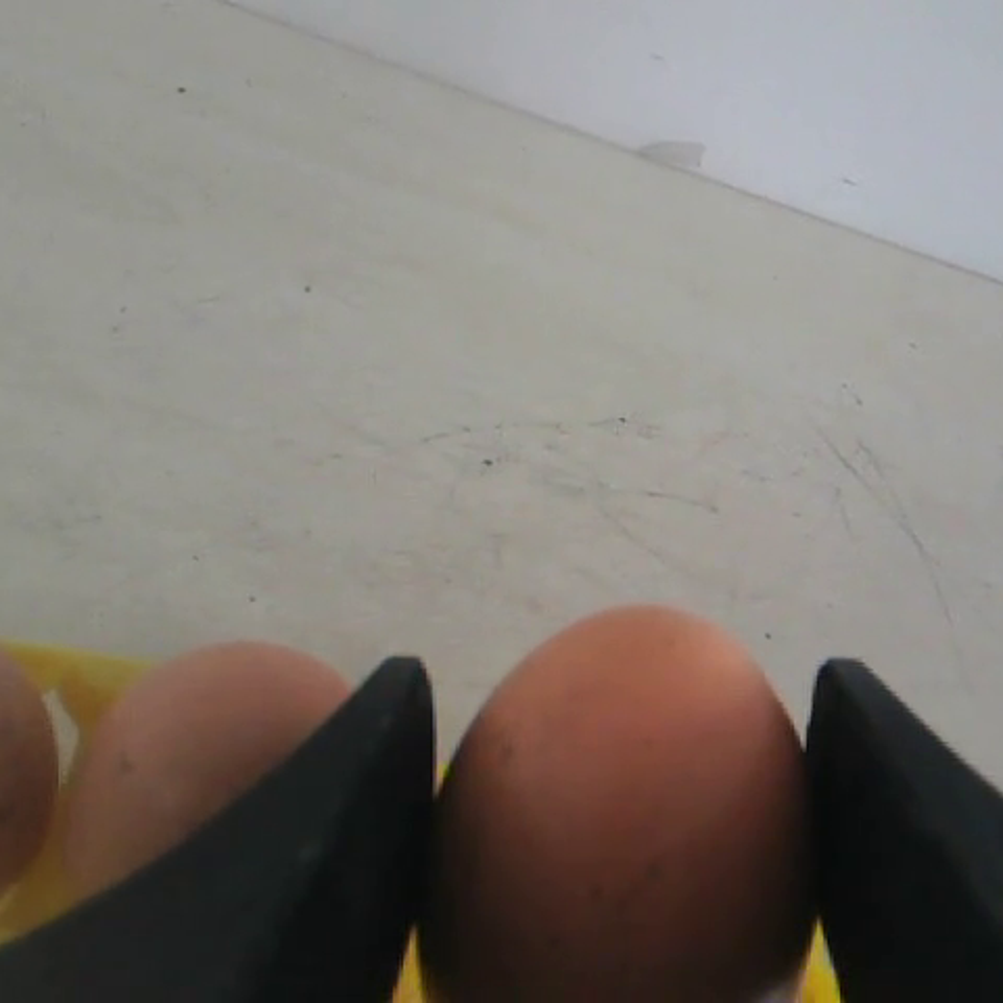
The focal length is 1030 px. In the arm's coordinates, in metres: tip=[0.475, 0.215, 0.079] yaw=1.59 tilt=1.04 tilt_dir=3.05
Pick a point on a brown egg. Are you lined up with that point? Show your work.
Brown egg: at (619, 813)
Spot straight below the gripper: (622, 731)
Gap right in the image ≈ -0.004 m
Gap up in the image ≈ -0.016 m
Image right, in the arm's axes = (cos(yaw), sin(yaw)) = (cos(1.59), sin(1.59)) = (-0.019, 1.000)
Image up, in the arm's axes = (-sin(yaw), cos(yaw)) = (-1.000, -0.019)
Move = gap right × image right + gap up × image up = -0.004 × (-0.019, 1.000) + (-0.016) × (-1.000, -0.019) = (0.016, -0.004) m
Goal = tip + move = (0.475, 0.215) + (0.016, -0.004) = (0.491, 0.211) m
Length of the move = √(0.016² + (-0.004)²) = 0.016 m
Lined up (within 0.02 m)? 0.016 < 0.02, so yes
